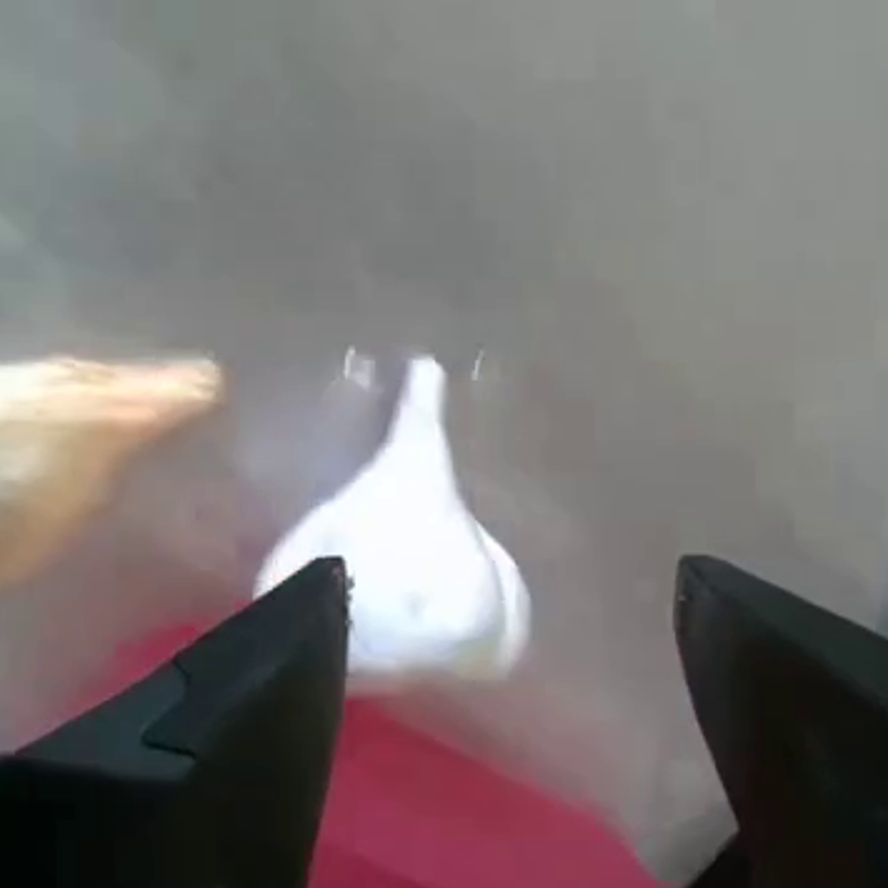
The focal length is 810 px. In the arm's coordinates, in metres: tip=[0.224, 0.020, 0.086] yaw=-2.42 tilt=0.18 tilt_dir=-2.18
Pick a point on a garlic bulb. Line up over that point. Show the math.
Garlic bulb: pixel (406, 564)
Spot straight below the gripper: (427, 409)
Offset right in the image ≈ -0.011 m
Offset up in the image ≈ -0.020 m
Image right, in the arm's axes = (cos(yaw), sin(yaw)) = (cos(-2.42), sin(-2.42)) = (-0.751, -0.661)
Image up, in the arm's axes = (-sin(yaw), cos(yaw)) = (0.661, -0.751)
Move = offset right × image right + offset up × image up = -0.011 × (-0.751, -0.661) + (-0.020) × (0.661, -0.751) = (-0.005, 0.022) m
New position = tip + move = (0.224, 0.020) + (-0.005, 0.022) = (0.219, 0.042) m
Distance to move = √((-0.005)² + 0.022²) = 0.023 m
Lined up before the move (within 0.02 m)? 0.023 ≥ 0.02, so no
